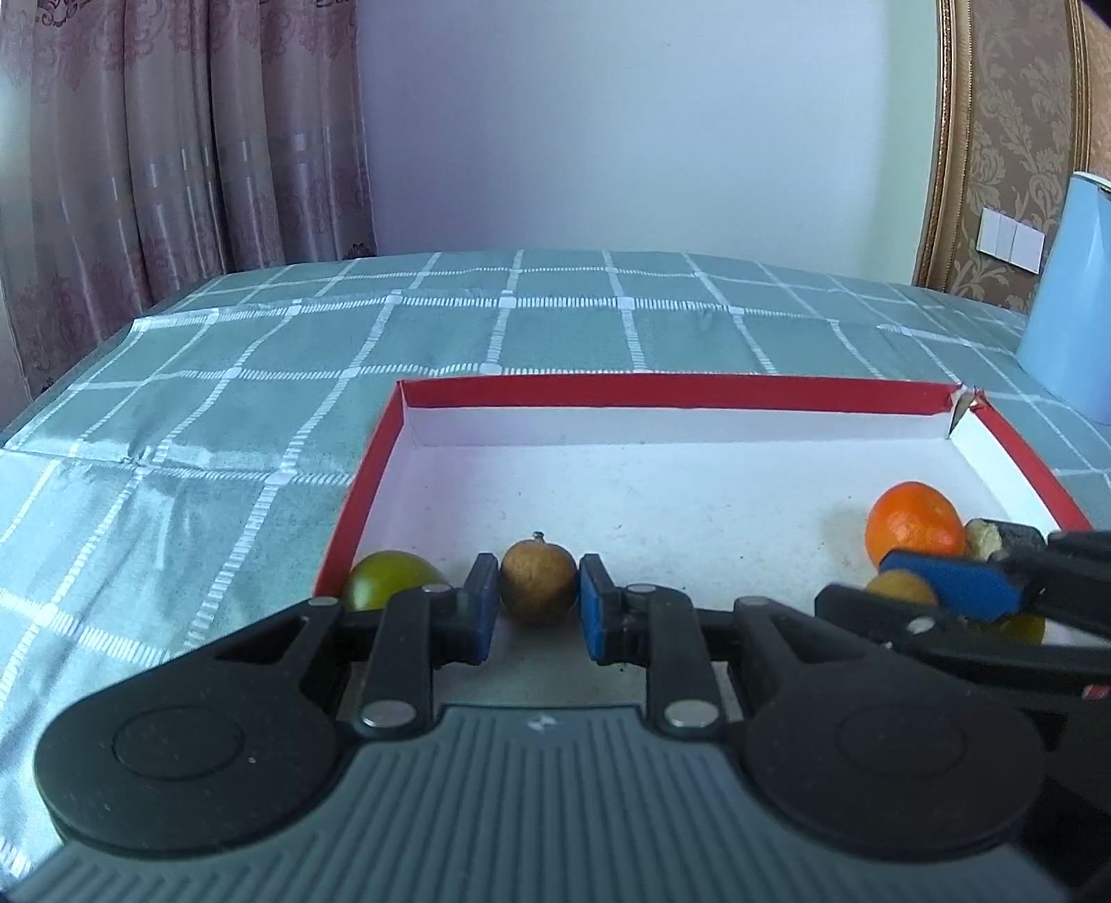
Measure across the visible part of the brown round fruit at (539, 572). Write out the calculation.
Physical size ≈ 2.9 cm
Endpoints: (538, 625), (540, 532)
Size in the image = √((540 − 538)² + (625 − 532)²) = 93 px
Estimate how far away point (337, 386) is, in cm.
29.2
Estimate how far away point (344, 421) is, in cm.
26.0
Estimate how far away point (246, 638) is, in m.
0.076
